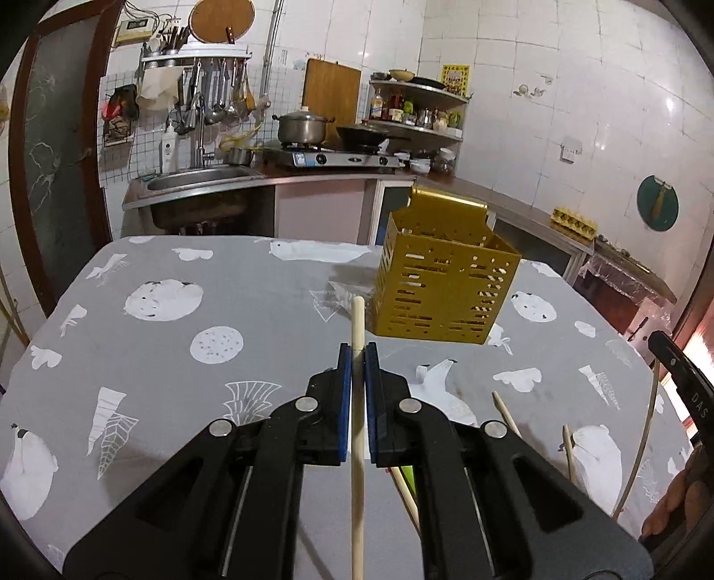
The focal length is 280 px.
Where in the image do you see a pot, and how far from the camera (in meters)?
(303,127), 1.150 meters

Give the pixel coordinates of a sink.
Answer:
[197, 181]

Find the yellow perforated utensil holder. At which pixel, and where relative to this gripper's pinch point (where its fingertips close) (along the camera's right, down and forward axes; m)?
(440, 287), offset (0.091, -0.032, 0.161)

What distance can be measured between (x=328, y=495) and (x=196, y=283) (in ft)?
1.06

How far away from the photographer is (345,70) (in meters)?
1.43

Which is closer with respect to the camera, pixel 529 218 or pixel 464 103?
pixel 529 218

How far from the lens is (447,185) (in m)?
1.45

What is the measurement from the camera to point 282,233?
1.19 meters

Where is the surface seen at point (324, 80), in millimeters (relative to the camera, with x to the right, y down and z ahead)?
(-207, -1292, 1387)

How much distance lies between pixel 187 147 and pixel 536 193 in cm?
212.7

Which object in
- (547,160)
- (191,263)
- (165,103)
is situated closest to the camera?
(191,263)

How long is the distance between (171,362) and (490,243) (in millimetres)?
410

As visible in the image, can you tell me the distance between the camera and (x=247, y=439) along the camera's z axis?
61mm

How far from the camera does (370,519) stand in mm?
145

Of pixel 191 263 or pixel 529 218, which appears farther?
pixel 529 218

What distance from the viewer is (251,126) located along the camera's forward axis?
1278 millimetres

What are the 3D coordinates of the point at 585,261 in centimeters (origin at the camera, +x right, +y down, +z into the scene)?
(109.9, -11.2, 98.5)

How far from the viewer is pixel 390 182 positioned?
4.796 ft

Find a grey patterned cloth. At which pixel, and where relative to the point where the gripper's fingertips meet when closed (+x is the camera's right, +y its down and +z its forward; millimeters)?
(178, 286), offset (-255, -32, 205)

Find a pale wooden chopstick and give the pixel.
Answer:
[357, 321]

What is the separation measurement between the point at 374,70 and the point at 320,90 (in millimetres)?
532

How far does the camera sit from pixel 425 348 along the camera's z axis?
1.033 ft
